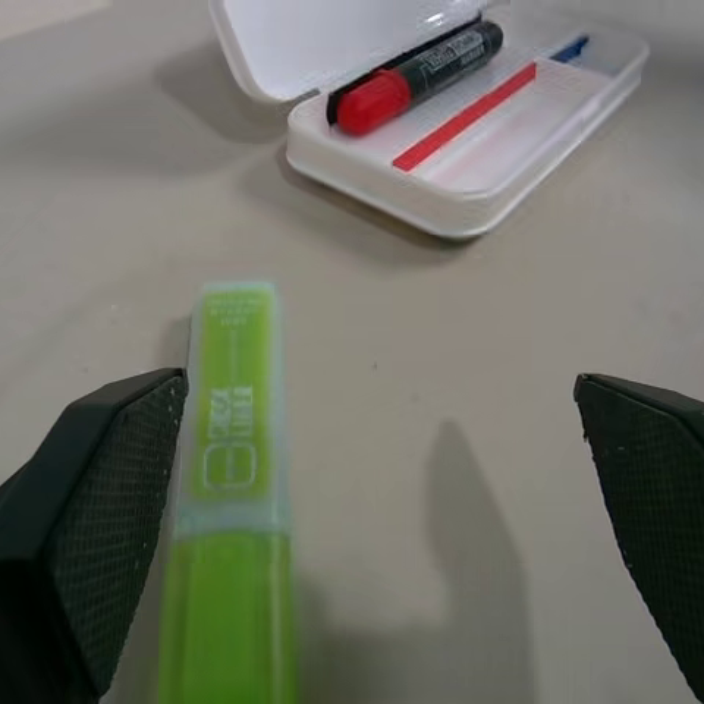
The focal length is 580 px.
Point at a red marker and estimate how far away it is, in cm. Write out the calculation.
Location: (380, 99)
Endpoints: (408, 58), (431, 96)
Size in pixels = √((431 − 408)² + (96 − 58)²) = 44 px
Actual size ≈ 1.7 cm
Distance from the camera = focal length × actual size / size in pixels = 580 × 1.7 / 44 = 22.4 cm
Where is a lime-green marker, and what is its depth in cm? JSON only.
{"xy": [226, 619], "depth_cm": 9.8}
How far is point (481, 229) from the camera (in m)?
0.19
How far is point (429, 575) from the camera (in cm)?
11.6
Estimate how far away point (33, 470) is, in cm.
6.6
